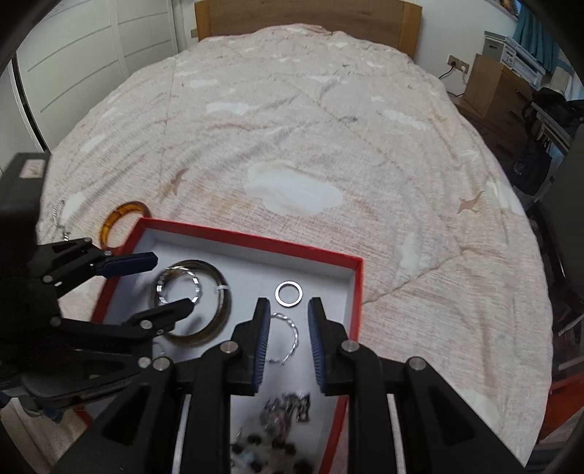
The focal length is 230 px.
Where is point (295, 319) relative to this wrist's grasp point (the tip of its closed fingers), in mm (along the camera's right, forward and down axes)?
(4, 39, 21)

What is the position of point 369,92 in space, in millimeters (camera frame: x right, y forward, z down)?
(206, 450, -396)

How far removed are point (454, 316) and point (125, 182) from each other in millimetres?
426

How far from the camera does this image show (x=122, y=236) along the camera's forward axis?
20.5cm

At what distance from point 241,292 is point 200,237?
5.8 centimetres

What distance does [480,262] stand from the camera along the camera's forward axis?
0.178m

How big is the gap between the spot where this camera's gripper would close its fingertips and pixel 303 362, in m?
0.055

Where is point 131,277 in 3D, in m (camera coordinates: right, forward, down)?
(-0.151, 0.175, 0.030)

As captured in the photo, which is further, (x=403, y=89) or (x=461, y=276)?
(x=403, y=89)

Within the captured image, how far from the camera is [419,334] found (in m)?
0.153

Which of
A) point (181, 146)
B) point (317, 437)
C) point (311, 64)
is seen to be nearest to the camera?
point (317, 437)

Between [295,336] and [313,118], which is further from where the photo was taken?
[313,118]

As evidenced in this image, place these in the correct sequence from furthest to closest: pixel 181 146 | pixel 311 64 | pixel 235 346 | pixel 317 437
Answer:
pixel 311 64 → pixel 181 146 → pixel 317 437 → pixel 235 346

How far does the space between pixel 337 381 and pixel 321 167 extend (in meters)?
0.237

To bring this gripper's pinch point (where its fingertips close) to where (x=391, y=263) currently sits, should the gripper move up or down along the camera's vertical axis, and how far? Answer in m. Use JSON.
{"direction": "up", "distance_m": 0.021}

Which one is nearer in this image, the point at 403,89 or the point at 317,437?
the point at 317,437

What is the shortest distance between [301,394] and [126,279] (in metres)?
0.181

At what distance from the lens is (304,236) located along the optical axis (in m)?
0.205

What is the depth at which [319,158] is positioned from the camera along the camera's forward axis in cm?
26.5

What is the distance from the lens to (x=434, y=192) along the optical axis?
9.37 inches

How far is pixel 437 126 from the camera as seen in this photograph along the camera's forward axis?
1.204 feet

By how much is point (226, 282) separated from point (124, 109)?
68.7cm

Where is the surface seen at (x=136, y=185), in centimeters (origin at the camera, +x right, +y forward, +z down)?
(-20.7, 24.6, -8.2)

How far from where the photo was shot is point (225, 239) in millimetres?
174

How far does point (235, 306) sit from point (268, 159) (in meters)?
0.179

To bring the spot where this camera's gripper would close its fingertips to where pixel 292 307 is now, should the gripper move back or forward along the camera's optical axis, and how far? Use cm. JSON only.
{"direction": "forward", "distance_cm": 4.4}

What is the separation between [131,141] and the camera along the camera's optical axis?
0.318 metres
